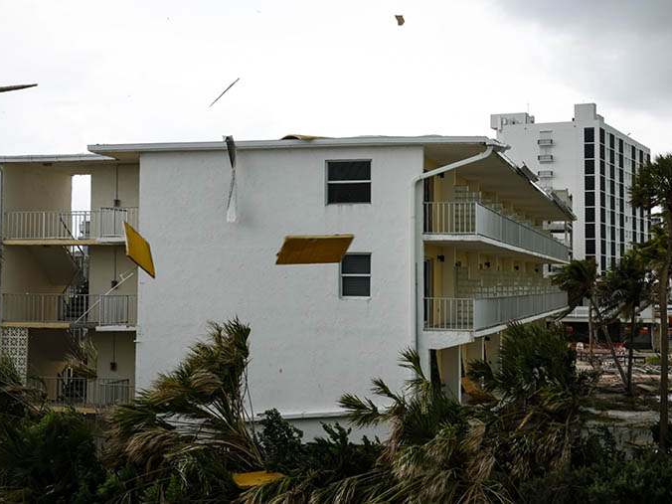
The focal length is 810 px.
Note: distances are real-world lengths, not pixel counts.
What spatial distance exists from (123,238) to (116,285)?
1.97 meters

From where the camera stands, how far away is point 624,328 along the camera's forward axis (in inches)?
2847

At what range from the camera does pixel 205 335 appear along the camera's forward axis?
2039 cm

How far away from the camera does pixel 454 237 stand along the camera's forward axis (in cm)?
1960

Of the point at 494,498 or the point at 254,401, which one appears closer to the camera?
the point at 494,498

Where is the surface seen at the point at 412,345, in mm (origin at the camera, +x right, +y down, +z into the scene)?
(1829, 2250, 19519)

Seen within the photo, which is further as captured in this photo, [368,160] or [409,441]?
[368,160]

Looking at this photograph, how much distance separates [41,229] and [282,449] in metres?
13.3

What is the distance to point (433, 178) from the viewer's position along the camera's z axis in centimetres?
2252

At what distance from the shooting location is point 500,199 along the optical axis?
32.3 meters

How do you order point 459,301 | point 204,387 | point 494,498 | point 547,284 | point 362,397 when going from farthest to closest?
point 547,284 > point 459,301 > point 362,397 > point 204,387 > point 494,498

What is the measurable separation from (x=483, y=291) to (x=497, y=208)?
2.86 meters

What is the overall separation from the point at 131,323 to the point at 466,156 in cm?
1023

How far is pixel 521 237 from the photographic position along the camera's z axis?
87.7 ft

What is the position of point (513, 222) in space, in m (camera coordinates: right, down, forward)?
(5.47, -0.92, 25.09)

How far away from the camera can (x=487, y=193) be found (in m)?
29.6

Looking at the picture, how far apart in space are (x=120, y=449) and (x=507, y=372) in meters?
6.34

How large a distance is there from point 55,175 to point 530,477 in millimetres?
19066

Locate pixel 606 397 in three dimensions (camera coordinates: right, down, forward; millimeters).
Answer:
(12327, 6608, 37179)

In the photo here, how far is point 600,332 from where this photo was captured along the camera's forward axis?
7933 centimetres

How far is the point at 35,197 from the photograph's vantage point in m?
24.7

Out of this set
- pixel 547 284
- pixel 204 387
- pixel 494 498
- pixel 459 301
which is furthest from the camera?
pixel 547 284
